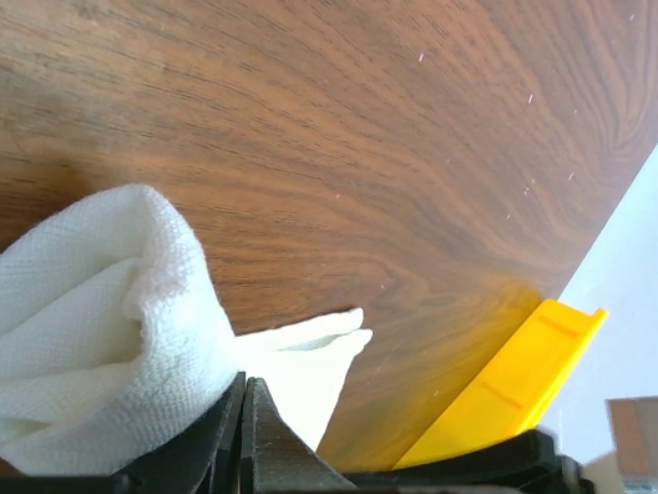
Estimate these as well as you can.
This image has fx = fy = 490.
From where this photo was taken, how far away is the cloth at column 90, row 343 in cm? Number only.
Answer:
9
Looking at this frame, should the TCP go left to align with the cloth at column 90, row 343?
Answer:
Yes.
